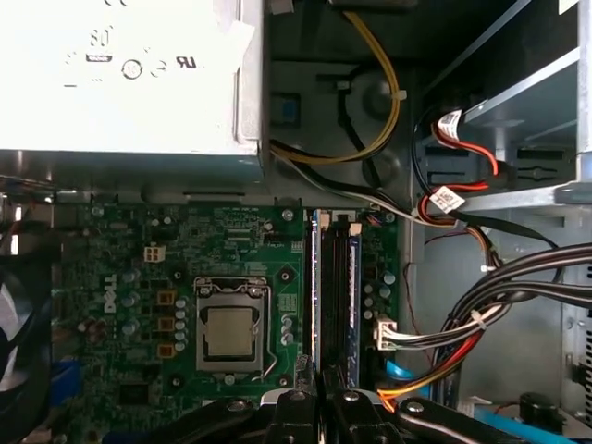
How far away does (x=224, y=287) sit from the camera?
0.256m

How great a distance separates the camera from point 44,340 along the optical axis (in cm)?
20.3

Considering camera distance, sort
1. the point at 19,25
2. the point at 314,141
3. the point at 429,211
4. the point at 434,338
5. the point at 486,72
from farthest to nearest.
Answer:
the point at 314,141 → the point at 429,211 → the point at 434,338 → the point at 486,72 → the point at 19,25

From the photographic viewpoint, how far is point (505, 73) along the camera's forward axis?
171 mm

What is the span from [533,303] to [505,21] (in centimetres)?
21.8

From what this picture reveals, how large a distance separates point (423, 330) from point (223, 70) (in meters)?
0.242

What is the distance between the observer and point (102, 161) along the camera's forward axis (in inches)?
5.31

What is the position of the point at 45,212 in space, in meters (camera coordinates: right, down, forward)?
(-0.154, -0.009, 0.225)

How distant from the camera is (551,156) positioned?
274 mm

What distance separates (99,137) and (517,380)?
334mm

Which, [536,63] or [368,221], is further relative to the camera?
[368,221]

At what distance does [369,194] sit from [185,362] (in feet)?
0.573

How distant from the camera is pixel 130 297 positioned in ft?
0.815

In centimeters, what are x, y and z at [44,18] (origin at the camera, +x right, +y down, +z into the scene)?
(-7.9, -6.6, 11.4)

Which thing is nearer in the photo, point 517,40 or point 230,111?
point 230,111

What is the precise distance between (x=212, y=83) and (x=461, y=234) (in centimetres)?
22.8

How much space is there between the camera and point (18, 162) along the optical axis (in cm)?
13.7

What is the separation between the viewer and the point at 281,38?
239 millimetres

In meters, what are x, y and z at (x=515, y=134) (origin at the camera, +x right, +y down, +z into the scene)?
(0.141, -0.059, 0.231)

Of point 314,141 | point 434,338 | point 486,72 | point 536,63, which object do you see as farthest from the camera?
point 314,141

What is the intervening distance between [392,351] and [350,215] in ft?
0.324

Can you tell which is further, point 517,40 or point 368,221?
point 368,221

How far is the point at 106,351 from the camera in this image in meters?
0.254
